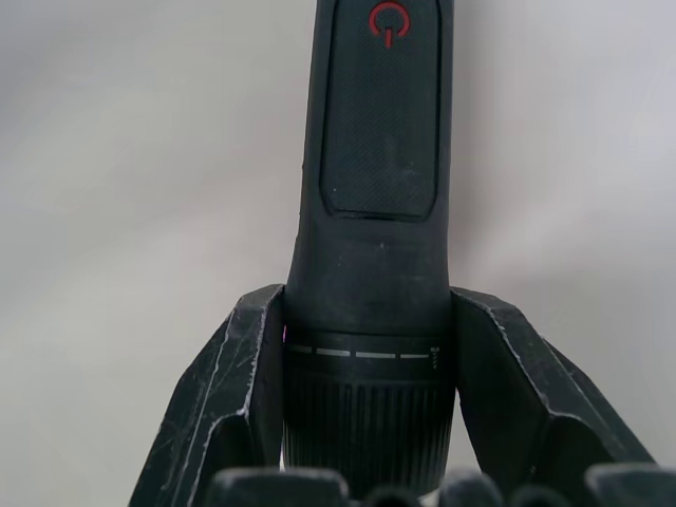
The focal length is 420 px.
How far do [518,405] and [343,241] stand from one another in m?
0.04

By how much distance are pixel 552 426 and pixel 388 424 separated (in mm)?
30

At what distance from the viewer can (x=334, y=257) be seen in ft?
0.26

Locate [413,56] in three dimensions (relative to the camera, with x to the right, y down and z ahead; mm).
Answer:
(16, -41, 86)

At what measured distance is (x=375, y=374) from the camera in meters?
0.08

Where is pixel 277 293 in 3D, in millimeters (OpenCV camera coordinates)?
(-12, 8, 83)

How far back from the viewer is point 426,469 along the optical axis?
0.08 m

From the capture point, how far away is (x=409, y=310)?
7.9 cm

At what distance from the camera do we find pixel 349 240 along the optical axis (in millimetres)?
80

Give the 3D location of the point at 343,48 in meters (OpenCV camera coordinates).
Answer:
(0.001, -0.043, 0.086)

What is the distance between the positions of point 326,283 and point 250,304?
0.01 meters

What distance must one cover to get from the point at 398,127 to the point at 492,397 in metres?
0.05

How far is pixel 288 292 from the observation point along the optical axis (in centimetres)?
8.4

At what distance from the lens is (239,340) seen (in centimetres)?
6.7

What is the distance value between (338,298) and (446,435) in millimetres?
37

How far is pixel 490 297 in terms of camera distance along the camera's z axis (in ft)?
0.28

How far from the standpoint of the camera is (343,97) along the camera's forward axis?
0.08 meters

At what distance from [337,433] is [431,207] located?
0.05 metres
